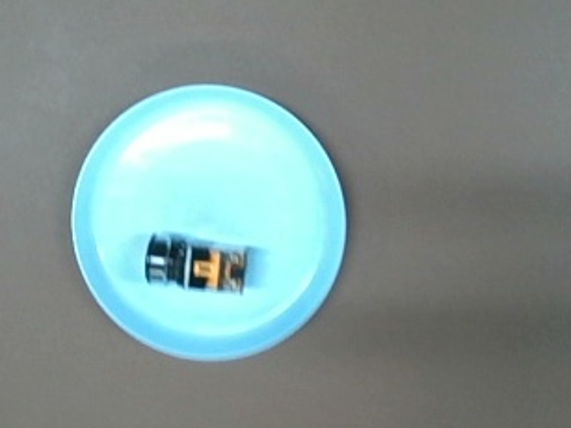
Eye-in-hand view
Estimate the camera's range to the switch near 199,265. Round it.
0.47 meters

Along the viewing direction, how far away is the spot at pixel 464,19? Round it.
0.49 meters

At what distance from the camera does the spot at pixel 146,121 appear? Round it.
0.49 meters

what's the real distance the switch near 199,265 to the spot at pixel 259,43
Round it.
0.15 meters

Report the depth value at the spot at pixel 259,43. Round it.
0.49 meters

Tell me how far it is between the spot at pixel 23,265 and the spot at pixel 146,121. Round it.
0.14 meters

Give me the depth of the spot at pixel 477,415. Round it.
0.51 meters

